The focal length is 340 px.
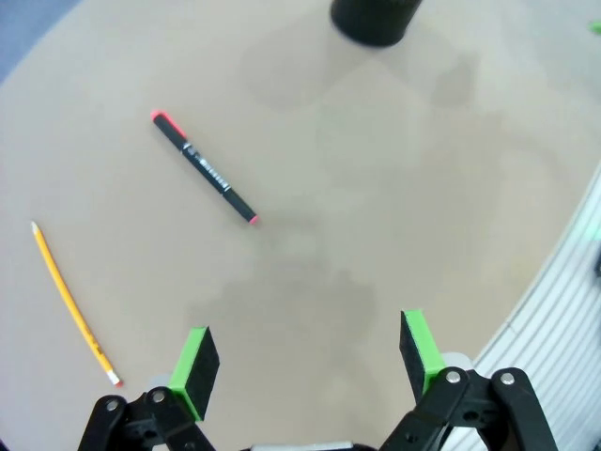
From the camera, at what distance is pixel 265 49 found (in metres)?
0.294

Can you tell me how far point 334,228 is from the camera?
29.2cm

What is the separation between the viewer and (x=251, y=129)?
0.953 feet

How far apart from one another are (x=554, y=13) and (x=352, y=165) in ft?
1.391

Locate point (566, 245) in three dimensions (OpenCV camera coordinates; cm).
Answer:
(45.0, 2.3, 45.6)

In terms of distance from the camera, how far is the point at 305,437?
0.281 metres

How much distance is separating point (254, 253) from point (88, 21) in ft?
1.093

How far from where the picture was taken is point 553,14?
325 mm

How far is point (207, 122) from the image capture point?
0.288 meters

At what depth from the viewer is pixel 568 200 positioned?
0.312 m

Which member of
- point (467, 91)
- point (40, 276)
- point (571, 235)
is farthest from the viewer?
point (571, 235)

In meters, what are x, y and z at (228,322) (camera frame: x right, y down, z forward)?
(-0.063, 0.078, 0.282)

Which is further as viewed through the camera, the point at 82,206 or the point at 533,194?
the point at 533,194

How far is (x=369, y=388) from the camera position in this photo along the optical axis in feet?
0.944

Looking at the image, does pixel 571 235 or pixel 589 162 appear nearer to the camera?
pixel 589 162

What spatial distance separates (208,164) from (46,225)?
18.2 centimetres

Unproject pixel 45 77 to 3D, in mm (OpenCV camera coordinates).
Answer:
(-290, -175, 279)

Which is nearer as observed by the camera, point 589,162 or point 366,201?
point 366,201

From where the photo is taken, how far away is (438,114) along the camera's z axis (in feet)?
0.993

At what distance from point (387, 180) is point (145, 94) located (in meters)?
0.243

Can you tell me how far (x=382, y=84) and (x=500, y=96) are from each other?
14.0cm

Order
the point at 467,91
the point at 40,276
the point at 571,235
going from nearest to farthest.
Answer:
the point at 40,276 → the point at 467,91 → the point at 571,235

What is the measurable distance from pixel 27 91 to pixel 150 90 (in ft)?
0.568
